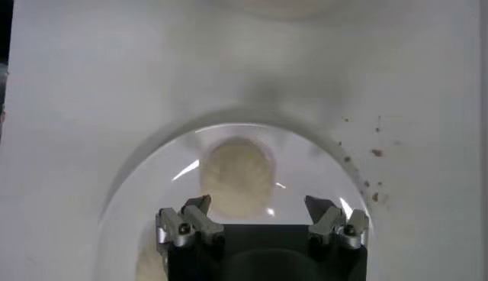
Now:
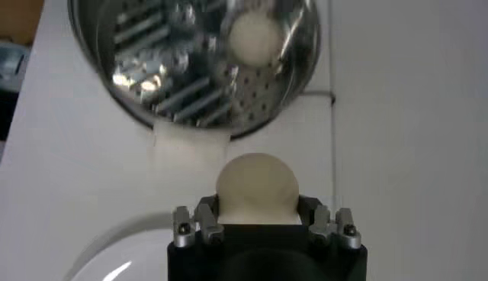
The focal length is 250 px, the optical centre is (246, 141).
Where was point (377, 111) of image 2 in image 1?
out of view
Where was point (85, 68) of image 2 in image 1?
out of view
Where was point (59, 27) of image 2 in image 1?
out of view
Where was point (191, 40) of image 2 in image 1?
out of view
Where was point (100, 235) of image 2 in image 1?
[156, 132]
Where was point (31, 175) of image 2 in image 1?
[53, 47]
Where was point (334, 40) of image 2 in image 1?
out of view
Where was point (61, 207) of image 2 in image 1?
[99, 92]
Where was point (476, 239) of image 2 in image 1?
out of view
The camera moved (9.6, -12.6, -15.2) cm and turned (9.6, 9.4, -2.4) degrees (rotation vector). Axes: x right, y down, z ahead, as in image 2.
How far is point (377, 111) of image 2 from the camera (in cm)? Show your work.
Match in image 1: out of view, so can't triangulate
Depth ≈ 60.4 cm
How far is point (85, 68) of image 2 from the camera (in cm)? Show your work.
Match in image 1: out of view, so can't triangulate
Depth ≈ 46.1 cm
